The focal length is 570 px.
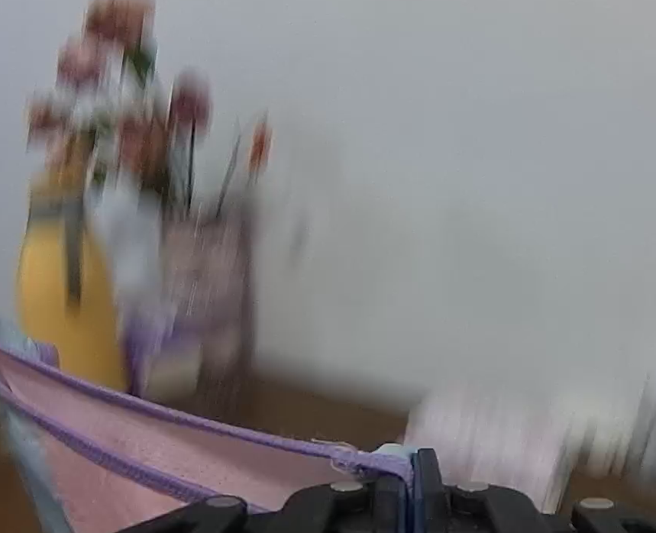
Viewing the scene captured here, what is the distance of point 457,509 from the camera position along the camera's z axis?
93 millimetres

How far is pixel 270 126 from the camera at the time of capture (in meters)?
0.831

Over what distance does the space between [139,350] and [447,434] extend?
48.0 cm

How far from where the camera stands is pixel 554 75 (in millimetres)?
583

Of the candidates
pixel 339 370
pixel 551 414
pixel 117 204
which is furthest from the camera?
pixel 117 204

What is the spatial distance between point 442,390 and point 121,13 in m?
0.627

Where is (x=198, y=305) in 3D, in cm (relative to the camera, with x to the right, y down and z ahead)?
(-19.3, 5.4, 82.8)

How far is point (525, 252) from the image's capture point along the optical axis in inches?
25.34

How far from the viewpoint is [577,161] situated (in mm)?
587

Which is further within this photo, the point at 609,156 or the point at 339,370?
the point at 339,370

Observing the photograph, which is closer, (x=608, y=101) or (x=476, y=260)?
(x=608, y=101)

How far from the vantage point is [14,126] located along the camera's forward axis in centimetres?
136.2

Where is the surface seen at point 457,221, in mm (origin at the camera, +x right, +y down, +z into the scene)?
(159, -58, 689)

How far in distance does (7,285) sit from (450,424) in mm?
1543

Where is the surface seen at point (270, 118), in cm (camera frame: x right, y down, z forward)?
(-8.9, -22.1, 82.8)

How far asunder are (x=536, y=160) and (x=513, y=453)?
0.344 meters

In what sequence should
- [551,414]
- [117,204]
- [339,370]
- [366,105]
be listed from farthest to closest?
[117,204]
[339,370]
[366,105]
[551,414]

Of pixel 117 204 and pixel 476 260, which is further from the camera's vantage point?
pixel 117 204

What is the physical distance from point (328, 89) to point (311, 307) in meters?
0.318

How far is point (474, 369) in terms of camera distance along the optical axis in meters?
0.709

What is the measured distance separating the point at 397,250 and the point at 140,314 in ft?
1.257

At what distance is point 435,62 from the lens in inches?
26.18

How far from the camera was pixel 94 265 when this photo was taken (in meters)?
0.688
